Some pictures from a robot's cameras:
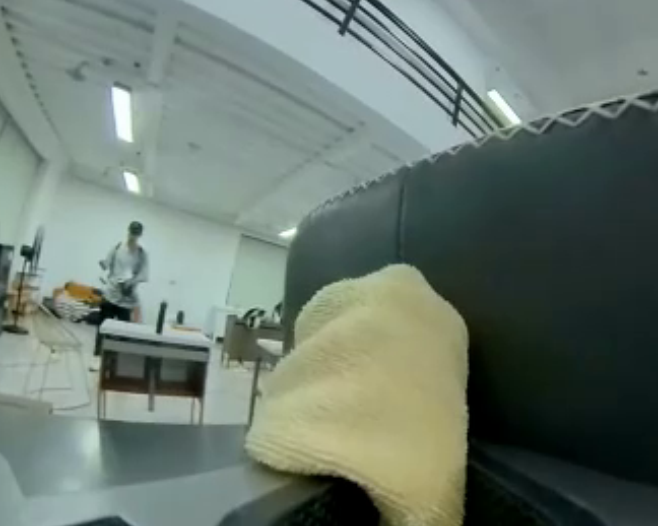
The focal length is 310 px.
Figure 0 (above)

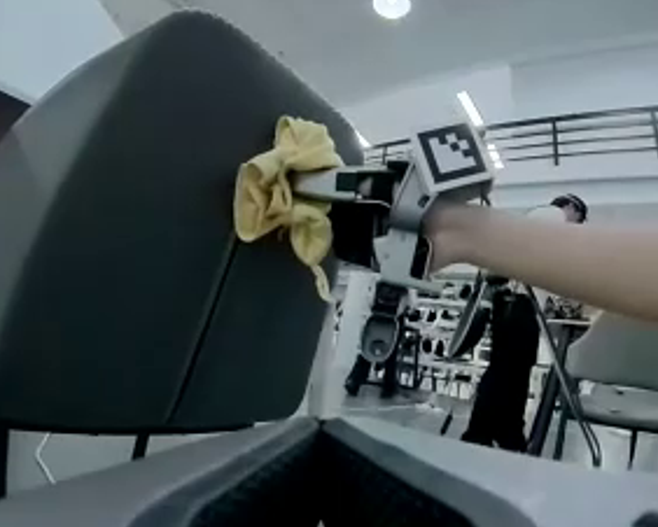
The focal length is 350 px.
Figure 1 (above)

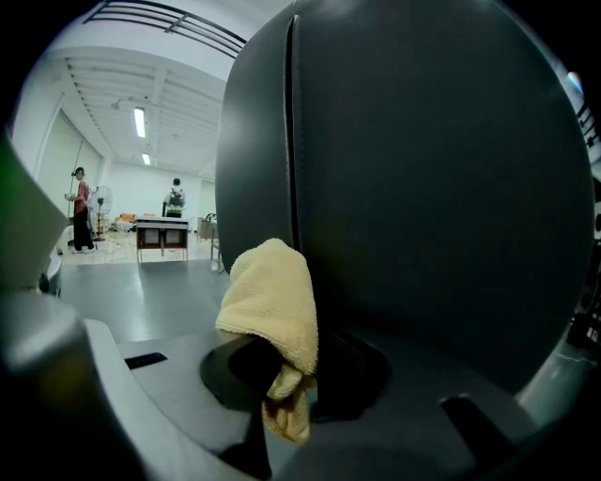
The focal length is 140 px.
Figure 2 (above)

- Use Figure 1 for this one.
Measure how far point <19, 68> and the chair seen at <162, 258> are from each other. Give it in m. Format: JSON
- {"answer_m": 3.76}
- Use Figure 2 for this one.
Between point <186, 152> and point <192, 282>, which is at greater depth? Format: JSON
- {"answer": "point <186, 152>"}
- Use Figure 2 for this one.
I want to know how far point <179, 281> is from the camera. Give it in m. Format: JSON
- {"answer_m": 0.88}
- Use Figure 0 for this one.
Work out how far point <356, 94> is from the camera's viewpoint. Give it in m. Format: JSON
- {"answer_m": 2.26}
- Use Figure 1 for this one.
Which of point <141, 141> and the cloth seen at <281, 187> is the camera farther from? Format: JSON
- {"answer": "cloth seen at <281, 187>"}
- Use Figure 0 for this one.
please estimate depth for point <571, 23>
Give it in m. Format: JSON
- {"answer_m": 3.31}
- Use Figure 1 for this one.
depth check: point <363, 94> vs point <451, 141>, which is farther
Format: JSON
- {"answer": "point <363, 94>"}
